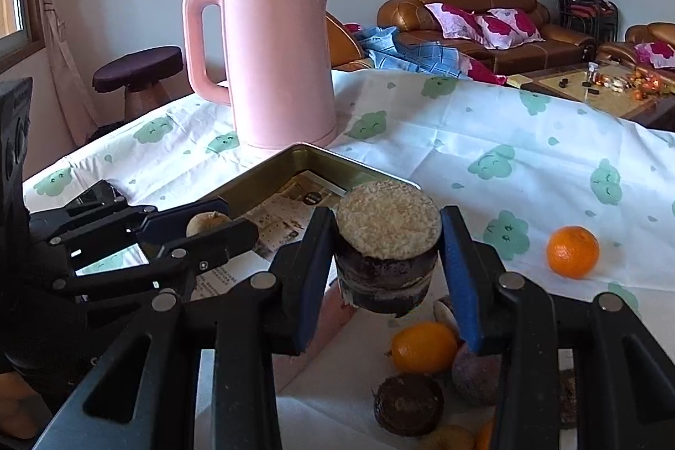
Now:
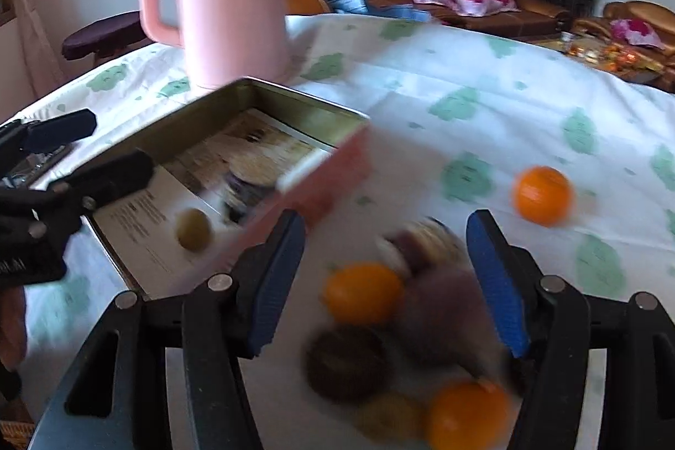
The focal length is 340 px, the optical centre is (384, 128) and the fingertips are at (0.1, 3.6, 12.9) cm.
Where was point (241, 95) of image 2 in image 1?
[297, 159]
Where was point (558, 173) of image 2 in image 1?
[586, 230]
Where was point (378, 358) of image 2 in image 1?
[437, 399]
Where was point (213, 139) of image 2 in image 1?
[271, 200]
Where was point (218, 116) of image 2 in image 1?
[275, 179]
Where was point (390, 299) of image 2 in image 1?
[446, 352]
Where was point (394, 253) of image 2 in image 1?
[448, 313]
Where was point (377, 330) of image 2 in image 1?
[436, 377]
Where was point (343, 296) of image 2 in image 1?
[405, 349]
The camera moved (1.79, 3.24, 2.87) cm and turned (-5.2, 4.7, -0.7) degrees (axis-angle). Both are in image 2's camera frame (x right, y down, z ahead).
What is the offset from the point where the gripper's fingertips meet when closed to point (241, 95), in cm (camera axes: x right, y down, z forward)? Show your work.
In image 1: (297, 159)
Lens distortion: too large to triangulate
Depth ≈ 31.3 cm
Right of the camera ≈ -14.1 cm
Down from the camera ≈ -3.2 cm
Offset = (right, down, depth) - fingertips = (-14.1, -3.2, 31.3) - (0.1, 3.6, 12.9) = (-14.2, -6.8, 18.4) cm
Would the fingertips close on that exact spot? no
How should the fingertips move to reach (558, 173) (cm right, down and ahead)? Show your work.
In image 1: (586, 230)
Lens distortion: too large to triangulate
Depth ≈ 22.7 cm
Right of the camera ≈ 12.9 cm
Down from the camera ≈ 3.3 cm
Offset = (right, down, depth) - fingertips = (12.9, 3.3, 22.7) - (0.1, 3.6, 12.9) = (12.8, -0.3, 9.8) cm
Would the fingertips close on that exact spot? no
